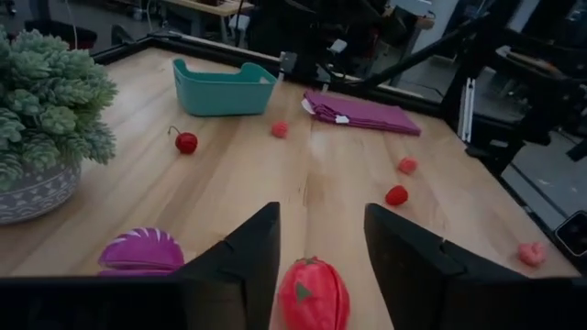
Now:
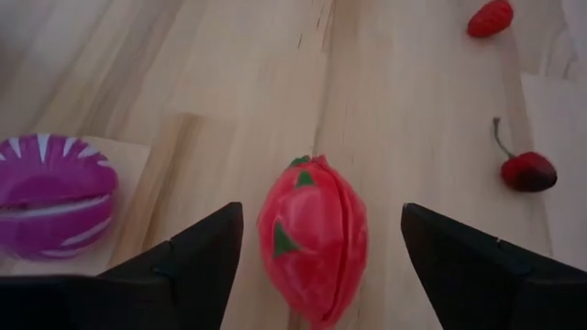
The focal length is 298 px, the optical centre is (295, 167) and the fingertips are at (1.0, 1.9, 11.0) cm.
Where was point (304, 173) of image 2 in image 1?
[309, 261]
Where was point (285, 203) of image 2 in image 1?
[301, 273]
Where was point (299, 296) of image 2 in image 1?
[312, 325]
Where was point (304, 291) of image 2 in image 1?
[315, 321]
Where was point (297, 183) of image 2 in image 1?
[306, 264]
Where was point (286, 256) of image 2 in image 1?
[305, 301]
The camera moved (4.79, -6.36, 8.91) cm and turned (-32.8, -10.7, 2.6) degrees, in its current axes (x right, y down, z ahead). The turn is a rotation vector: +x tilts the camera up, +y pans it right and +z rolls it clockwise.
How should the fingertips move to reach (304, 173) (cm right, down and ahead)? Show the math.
In image 1: (309, 261)
Lens distortion: small
With the camera's turn undone = (309, 261) rotated by (32.8, 10.7, -2.6) degrees = (367, 83)
Disparity in y = 83 - 173 = -90 px
Pixels from centre = 83 - 167 = -84 px
Depth = (focal length * move down - pixels from centre * move ahead) / disparity = (298 * (-6.36) - (-84) * 8.91) / (-90) = (-1895.28 - (-748.44)) / (-90) = -1146.84 / (-90) = 12.7 cm
Right of the camera = (x - centre x) * depth / focal length = (304 - 295) * 12.7 / 298 = 0.4 cm
Down from the camera = (y - centre y) * depth / focal length = (173 - 167) * 12.7 / 298 = 0.3 cm
From the fingertips = (right, down, depth) - fingertips = (0.4, 0.3, 12.7) - (1.0, 1.9, 11.0) = (-0.6, -1.6, 1.7) cm
Would the fingertips close on that exact spot? no
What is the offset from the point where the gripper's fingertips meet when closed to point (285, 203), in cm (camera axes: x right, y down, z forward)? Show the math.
In image 1: (301, 273)
Lens distortion: small
With the camera's turn undone = (301, 273) rotated by (32.8, 10.7, -2.6) degrees = (359, 95)
Disparity in y = 95 - 203 = -108 px
Pixels from centre = 95 - 167 = -72 px
Depth = (focal length * move down - pixels from centre * move ahead) / disparity = (298 * (-6.36) - (-72) * 8.91) / (-108) = (-1895.28 - (-641.52)) / (-108) = -1253.76 / (-108) = 11.6 cm
Right of the camera = (x - centre x) * depth / focal length = (285 - 295) * 11.6 / 298 = -0.4 cm
Down from the camera = (y - centre y) * depth / focal length = (203 - 167) * 11.6 / 298 = 1.4 cm
From the fingertips = (right, down, depth) - fingertips = (-0.4, 1.4, 11.6) - (1.0, 1.9, 11.0) = (-1.4, -0.5, 0.6) cm
Would the fingertips close on that exact spot? maybe
